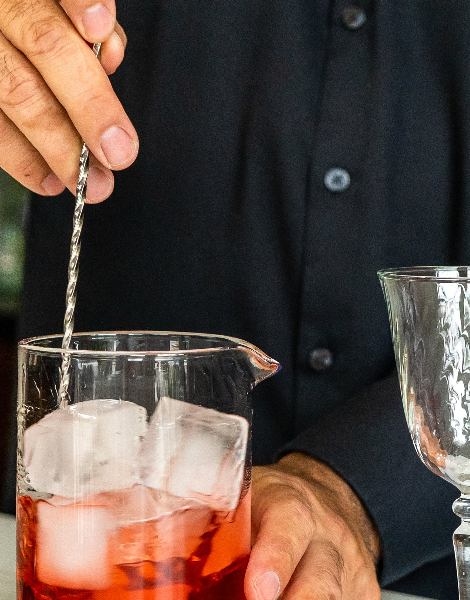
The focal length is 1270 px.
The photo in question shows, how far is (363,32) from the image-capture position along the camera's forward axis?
3.81ft

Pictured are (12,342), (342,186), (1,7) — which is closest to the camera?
(1,7)

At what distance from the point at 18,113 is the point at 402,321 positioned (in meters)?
0.27

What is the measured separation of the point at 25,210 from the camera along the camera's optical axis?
137 cm

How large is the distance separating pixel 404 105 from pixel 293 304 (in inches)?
8.4

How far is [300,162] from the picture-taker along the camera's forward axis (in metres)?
1.18

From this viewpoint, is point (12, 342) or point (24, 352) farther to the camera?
point (12, 342)

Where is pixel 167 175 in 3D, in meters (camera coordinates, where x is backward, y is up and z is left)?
(-1.23, 0.12, 0.07)

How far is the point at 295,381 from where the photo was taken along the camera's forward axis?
119 centimetres

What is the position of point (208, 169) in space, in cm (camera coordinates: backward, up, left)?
(-122, 13, 3)

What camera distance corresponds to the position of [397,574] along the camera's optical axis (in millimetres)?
913

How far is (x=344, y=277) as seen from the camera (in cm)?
118

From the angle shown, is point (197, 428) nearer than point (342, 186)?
Yes

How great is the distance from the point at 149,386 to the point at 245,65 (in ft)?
2.10

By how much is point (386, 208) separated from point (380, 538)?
0.37 metres

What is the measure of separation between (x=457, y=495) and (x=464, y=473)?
0.86 ft

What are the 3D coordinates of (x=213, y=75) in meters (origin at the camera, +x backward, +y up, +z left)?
(-1.21, 0.21, 0.02)

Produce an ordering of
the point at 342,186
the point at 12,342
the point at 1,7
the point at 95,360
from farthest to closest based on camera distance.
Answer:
1. the point at 12,342
2. the point at 342,186
3. the point at 1,7
4. the point at 95,360

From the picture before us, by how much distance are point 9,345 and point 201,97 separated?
5.12ft

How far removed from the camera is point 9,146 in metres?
0.84

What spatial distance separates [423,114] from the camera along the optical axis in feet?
3.82

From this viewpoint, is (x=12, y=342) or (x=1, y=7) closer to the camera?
(x=1, y=7)

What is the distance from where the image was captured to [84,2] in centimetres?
71
